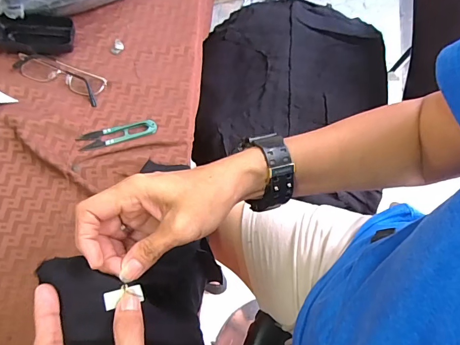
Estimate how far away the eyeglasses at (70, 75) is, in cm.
49.3
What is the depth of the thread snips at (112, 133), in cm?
46.9
